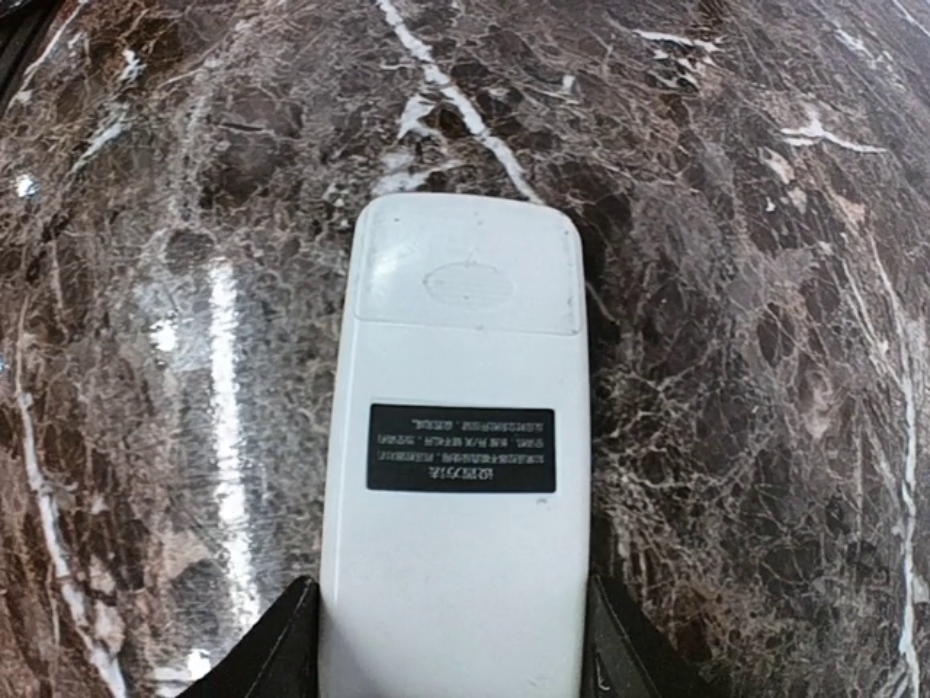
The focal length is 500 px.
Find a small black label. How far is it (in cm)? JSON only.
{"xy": [425, 450], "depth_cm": 9.5}
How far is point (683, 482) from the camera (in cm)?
11.2
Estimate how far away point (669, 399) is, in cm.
11.9
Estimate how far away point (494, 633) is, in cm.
8.3
